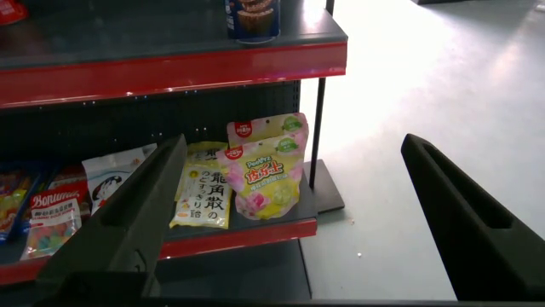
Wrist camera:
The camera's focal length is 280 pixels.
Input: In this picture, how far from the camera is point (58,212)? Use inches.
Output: 25 in
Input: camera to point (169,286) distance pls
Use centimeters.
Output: 99 cm
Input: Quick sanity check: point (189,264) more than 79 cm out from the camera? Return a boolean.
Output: true
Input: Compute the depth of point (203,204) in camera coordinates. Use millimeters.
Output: 662 mm
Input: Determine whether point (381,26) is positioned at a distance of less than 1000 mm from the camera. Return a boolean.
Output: false
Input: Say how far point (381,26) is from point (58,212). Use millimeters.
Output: 3169 mm
